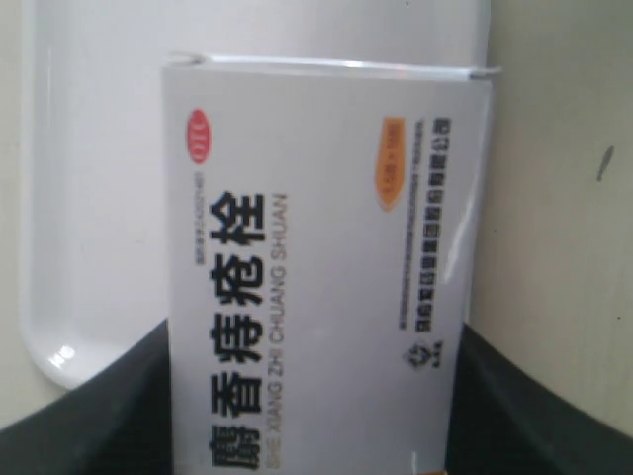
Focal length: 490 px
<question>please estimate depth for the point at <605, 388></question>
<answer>7.5 in</answer>
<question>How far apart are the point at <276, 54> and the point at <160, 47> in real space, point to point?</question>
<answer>2.1 in</answer>
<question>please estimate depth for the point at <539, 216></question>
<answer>7.5 in</answer>
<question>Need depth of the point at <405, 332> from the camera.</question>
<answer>3.5 in</answer>
